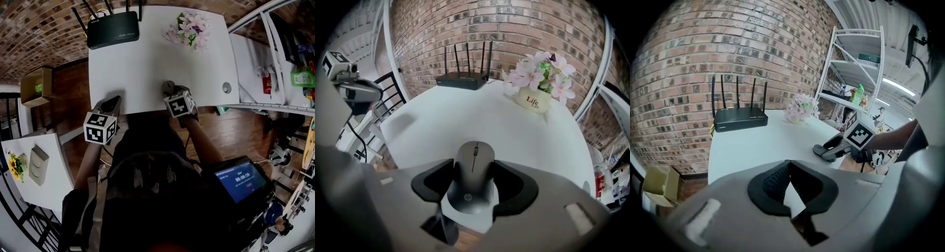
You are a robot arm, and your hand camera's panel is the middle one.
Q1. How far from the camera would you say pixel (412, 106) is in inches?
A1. It's about 9.6in away.

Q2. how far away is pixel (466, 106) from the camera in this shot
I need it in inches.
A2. About 9.2in.

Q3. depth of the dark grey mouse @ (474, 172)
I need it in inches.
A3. About 3.9in from the camera.

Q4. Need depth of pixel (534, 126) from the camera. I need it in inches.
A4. Maybe 7.0in.

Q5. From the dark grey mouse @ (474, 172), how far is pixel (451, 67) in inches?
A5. approx 28.3in

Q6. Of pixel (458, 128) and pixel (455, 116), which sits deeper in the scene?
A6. It would be pixel (455, 116).

